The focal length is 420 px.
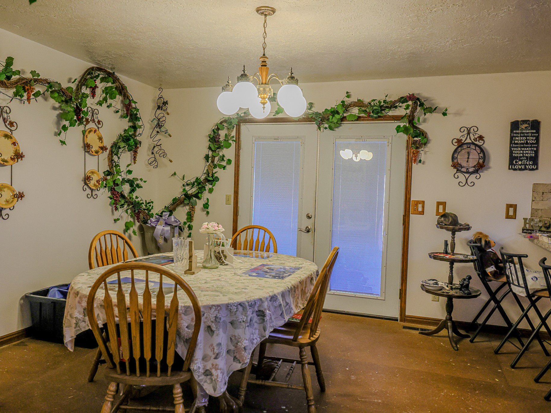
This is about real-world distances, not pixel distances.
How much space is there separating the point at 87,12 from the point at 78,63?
1.09 metres

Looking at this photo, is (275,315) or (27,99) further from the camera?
(27,99)

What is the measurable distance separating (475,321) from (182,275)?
8.80 ft

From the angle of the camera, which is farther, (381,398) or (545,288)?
(545,288)

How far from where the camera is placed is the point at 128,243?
2.84 m

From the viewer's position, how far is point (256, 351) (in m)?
3.14

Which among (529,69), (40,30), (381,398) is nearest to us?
(381,398)

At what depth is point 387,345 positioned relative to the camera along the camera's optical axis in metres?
3.30

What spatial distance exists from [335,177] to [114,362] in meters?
2.82

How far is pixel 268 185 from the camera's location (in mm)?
4253

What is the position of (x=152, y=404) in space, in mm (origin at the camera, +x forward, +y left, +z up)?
(2272, 666, -1073)

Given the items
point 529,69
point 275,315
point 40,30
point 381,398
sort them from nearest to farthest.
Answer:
point 275,315, point 381,398, point 40,30, point 529,69

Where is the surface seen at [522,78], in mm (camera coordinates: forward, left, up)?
(3582, -2061, 1072)

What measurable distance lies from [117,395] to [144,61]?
102 inches

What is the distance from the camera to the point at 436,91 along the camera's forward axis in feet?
12.4

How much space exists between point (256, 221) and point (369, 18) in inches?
90.8

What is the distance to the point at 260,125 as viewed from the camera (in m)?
4.26

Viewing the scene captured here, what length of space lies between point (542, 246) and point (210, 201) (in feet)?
9.76

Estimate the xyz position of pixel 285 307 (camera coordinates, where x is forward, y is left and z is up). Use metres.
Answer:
(2.07, -0.05, -0.49)

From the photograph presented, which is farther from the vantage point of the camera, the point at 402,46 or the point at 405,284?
the point at 405,284

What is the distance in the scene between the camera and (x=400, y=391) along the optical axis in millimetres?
2528

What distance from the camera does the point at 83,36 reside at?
2956mm

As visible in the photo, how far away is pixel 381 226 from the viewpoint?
3.95 m
